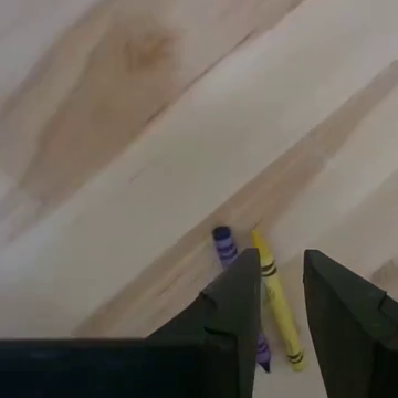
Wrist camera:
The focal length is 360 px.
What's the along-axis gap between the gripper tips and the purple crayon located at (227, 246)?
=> 1.7 inches
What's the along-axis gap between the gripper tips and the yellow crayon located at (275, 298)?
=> 2.1 inches
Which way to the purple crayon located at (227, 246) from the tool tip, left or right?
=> left
